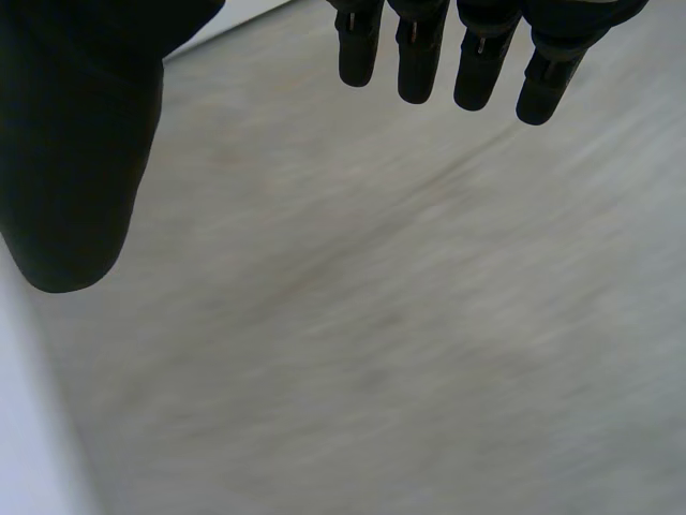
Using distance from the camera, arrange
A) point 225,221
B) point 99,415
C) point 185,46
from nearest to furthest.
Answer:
1. point 99,415
2. point 225,221
3. point 185,46

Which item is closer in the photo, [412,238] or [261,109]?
[412,238]

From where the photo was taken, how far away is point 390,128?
764mm

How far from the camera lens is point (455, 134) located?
2.454 feet

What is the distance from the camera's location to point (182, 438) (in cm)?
55.6

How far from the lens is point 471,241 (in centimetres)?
65.3

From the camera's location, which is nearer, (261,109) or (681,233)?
(681,233)

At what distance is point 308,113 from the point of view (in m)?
0.794

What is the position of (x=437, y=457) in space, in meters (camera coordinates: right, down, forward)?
(0.123, 0.254, 0.525)

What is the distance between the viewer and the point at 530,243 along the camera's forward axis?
645 millimetres

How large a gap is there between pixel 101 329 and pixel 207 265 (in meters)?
0.182

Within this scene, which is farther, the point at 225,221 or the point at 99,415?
the point at 225,221

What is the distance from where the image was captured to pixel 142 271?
0.671m

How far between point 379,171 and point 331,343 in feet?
1.009

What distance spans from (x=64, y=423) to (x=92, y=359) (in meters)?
0.089

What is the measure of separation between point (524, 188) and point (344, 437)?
477mm

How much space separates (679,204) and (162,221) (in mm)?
835

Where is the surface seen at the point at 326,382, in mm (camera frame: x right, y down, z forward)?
(-18, 175, 575)

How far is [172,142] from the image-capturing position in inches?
30.96

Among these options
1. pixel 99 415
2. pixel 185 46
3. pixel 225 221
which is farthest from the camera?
pixel 185 46

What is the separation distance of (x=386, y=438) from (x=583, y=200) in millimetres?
481

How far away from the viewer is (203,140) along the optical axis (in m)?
0.784

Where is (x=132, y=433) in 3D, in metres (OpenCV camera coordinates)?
(-0.278, 0.242, 0.563)
